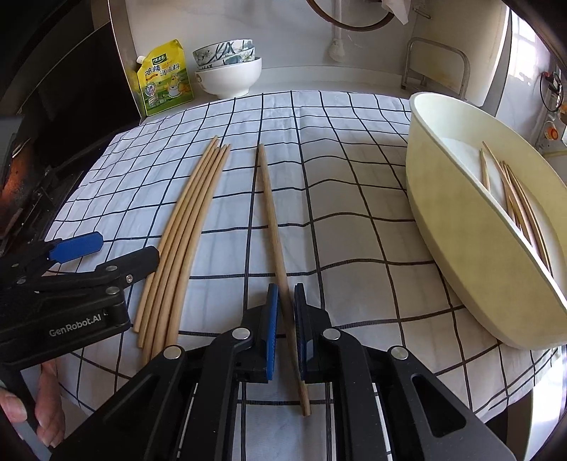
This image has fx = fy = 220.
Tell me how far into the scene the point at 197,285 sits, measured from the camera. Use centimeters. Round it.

13 centimetres

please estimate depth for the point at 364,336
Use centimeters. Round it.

10 centimetres

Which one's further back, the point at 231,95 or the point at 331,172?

The point at 231,95

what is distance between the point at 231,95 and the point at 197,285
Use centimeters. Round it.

38 centimetres

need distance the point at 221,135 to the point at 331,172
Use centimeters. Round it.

16 centimetres

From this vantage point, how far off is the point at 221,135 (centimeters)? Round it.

25 centimetres

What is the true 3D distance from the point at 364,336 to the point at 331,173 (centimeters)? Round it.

14 centimetres

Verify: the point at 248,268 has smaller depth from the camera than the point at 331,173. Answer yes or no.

Yes

